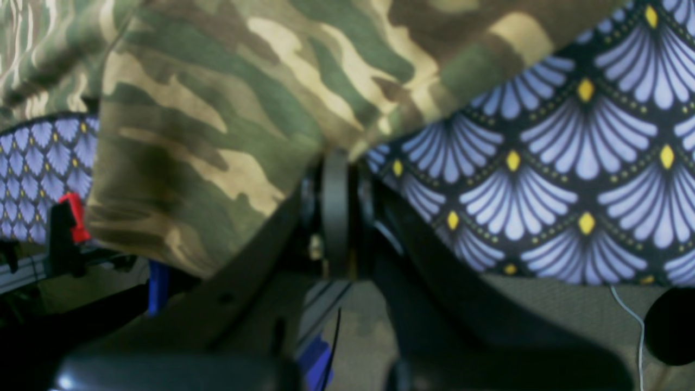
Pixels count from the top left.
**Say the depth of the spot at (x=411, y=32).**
0.100 metres from the camera.

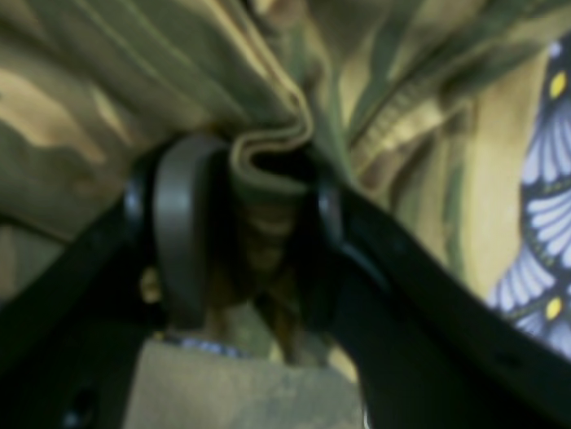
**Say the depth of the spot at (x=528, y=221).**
0.134 metres from the camera.

